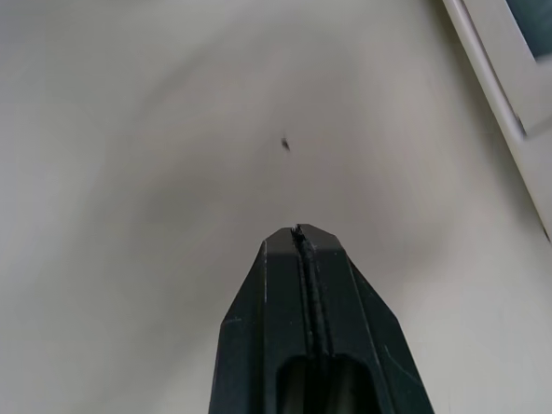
- Depth estimate for the surface at (341, 316), please. A rough figure will do. Tell me briefly.
- Roughly 6 centimeters from the viewpoint.
- Depth estimate for the surface at (386, 345), please. A rough figure will do. Tell me briefly.
- Roughly 6 centimeters from the viewpoint.
- Depth estimate for the surface at (303, 287), please. A rough figure will do. Tell me briefly.
- Roughly 7 centimeters from the viewpoint.
- Depth estimate for the surface at (365, 326), please. A rough figure will do. Tell me briefly.
- Roughly 6 centimeters from the viewpoint.
- Depth estimate for the surface at (317, 268), please. A rough figure will do. Tell me briefly.
- Roughly 7 centimeters from the viewpoint.
- Depth estimate for the surface at (355, 271), please. A rough figure will do. Tell me briefly.
- Roughly 7 centimeters from the viewpoint.
